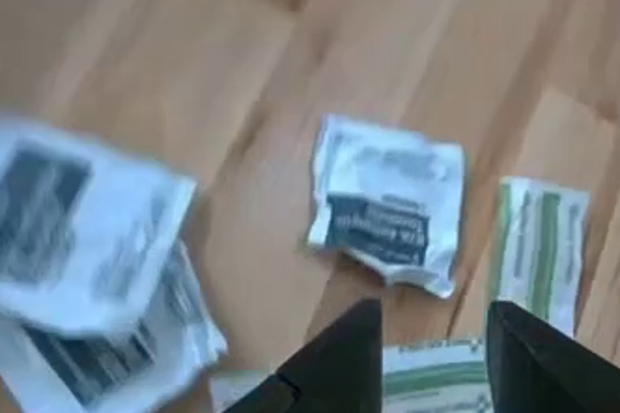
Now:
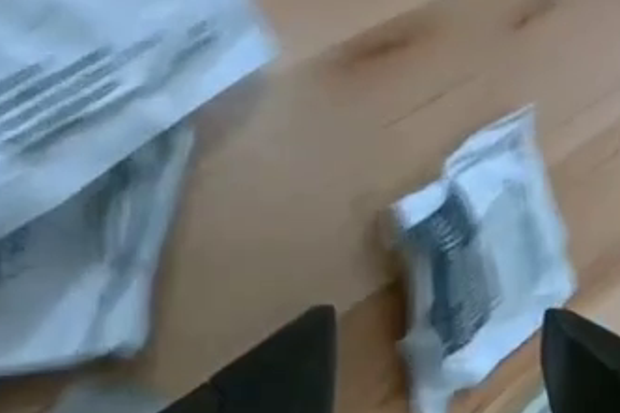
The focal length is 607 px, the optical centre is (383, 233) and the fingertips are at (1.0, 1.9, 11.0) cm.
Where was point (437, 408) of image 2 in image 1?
[443, 287]
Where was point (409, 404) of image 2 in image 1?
[427, 292]
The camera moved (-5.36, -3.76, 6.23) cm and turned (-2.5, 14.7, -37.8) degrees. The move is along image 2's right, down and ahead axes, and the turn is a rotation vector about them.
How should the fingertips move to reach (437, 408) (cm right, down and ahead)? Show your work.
Same point in image 1: (443, 287)
Lens distortion: small
Corrected for the turn = (443, 287) rotated by (2.5, -14.7, 37.8) degrees = (260, 238)
Shift in x = 260 − 437 = -177 px
Pixels from centre = 260 − 383 = -123 px
Depth = (focal length × move right − pixels from centre × move ahead) ÷ shift = (607 × (-5.36) − (-123) × 6.23) ÷ (-177) = (-3253.52 − (-766.29)) ÷ (-177) = -2487.23 ÷ (-177) = 14.1 cm
Right of the camera = (x − centre x) × depth ÷ focal length = (437 − 383) × 14.1 ÷ 607 = 1.3 cm
Down from the camera = (y − centre y) × depth ÷ focal length = (408 − 233) × 14.1 ÷ 607 = 4.1 cm
From the fingertips = (right, down, depth) − fingertips = (1.3, 4.1, 14.1) − (1.0, 1.9, 11.0) = (0.3, 2.2, 3.1) cm
Between the fingers? no
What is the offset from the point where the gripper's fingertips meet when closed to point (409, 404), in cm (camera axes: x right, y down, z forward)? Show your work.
Same point in image 1: (427, 292)
Lens distortion: small
Corrected for the turn = (427, 292) rotated by (2.5, -14.7, 37.8) degrees = (243, 232)
Shift in y = 232 − 404 = -172 px
Pixels from centre = 232 − 233 = -1 px
Depth = (focal length × move down − pixels from centre × move ahead) ÷ shift = (607 × (-3.76) − (-1) × 6.23) ÷ (-172) = (-2282.32 − (-6.23)) ÷ (-172) = -2276.09 ÷ (-172) = 13.2 cm
Right of the camera = (x − centre x) × depth ÷ focal length = (409 − 383) × 13.2 ÷ 607 = 0.6 cm
Down from the camera = (y − centre y) × depth ÷ focal length = (404 − 233) × 13.2 ÷ 607 = 3.7 cm
From the fingertips = (right, down, depth) − fingertips = (0.6, 3.7, 13.2) − (1.0, 1.9, 11.0) = (-0.4, 1.8, 2.2) cm
Between the fingers? no
